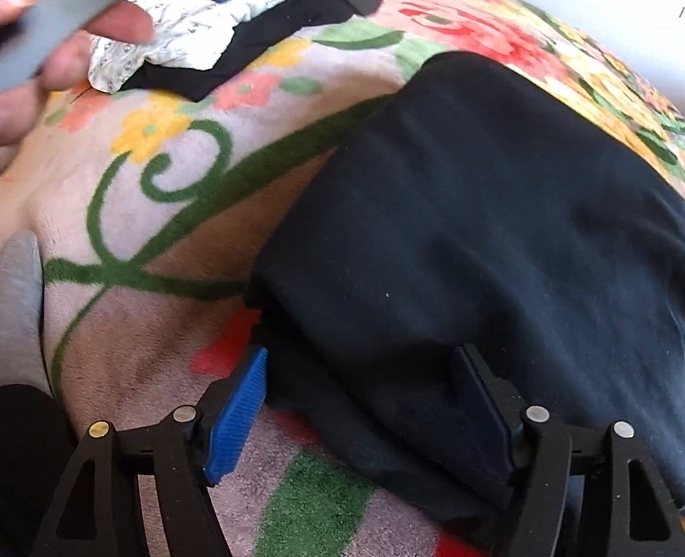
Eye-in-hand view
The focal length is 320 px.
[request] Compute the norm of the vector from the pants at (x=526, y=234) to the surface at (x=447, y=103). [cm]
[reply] ~8.4 cm.
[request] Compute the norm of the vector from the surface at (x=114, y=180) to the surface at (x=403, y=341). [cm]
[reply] ~23.1 cm.
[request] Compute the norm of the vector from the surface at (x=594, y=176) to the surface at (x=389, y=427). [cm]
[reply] ~17.7 cm.
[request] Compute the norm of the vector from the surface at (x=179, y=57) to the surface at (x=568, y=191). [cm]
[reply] ~32.3 cm.
